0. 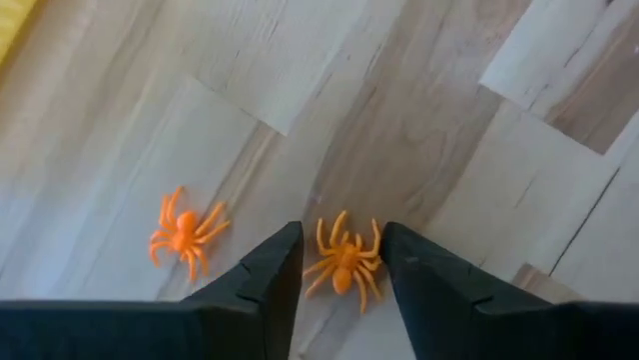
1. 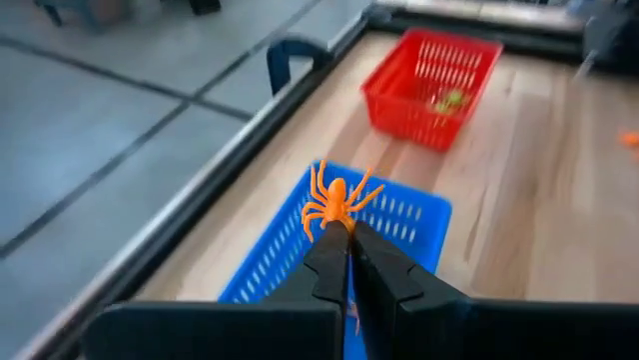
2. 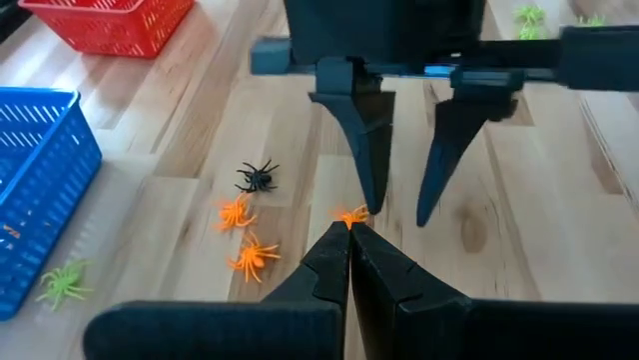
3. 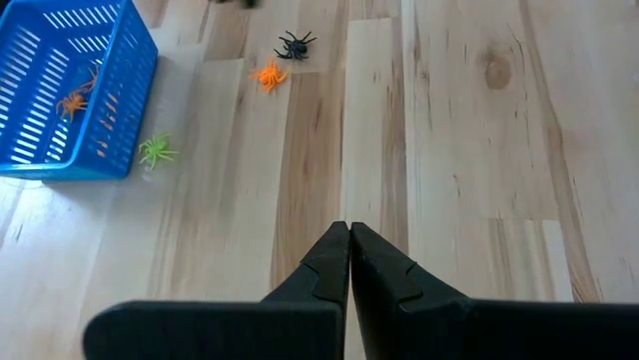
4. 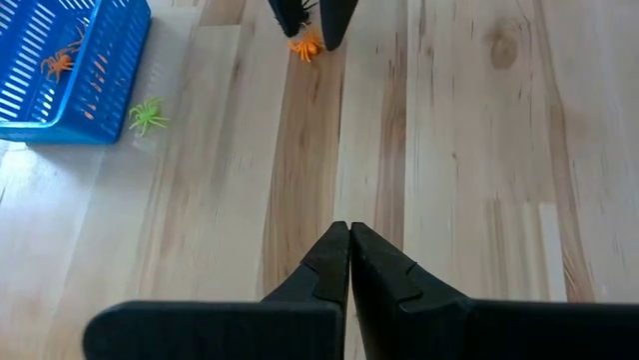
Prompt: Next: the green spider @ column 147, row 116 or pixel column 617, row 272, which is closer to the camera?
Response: pixel column 617, row 272

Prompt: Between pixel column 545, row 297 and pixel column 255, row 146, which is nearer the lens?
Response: pixel column 545, row 297

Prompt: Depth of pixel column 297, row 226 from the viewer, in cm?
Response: 20.8 cm

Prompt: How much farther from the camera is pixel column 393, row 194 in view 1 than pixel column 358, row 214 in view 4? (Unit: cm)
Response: 4.5 cm

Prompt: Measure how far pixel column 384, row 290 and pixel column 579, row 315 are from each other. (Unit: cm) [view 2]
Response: 3.6 cm

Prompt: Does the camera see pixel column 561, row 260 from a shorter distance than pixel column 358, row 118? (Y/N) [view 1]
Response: Y

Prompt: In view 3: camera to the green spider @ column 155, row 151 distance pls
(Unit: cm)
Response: 25.8 cm

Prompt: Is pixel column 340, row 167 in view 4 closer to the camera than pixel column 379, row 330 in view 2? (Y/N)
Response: N

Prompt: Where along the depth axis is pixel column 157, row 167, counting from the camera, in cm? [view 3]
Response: 25.3 cm

